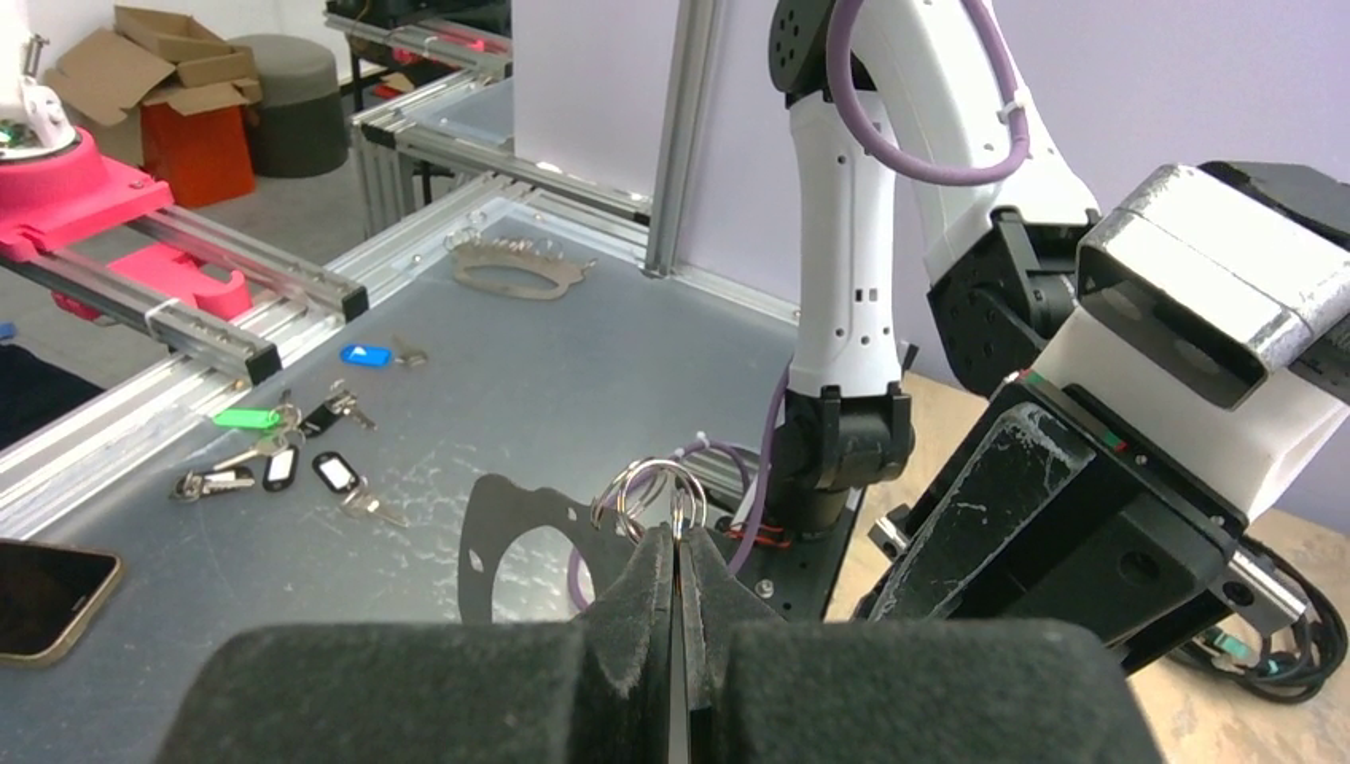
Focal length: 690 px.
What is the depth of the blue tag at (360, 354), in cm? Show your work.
Actual span ≈ 4.6 cm
Edges: (341, 353), (391, 358)
Apparent span = √((391 - 341)² + (358 - 353)²) = 50 px
Distance from the camera = focal length · actual span / apparent span = 690 · 4.6 / 50 = 63.5 cm
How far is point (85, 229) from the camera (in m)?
0.67
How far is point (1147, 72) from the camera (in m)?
0.54
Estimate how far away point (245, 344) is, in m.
0.60
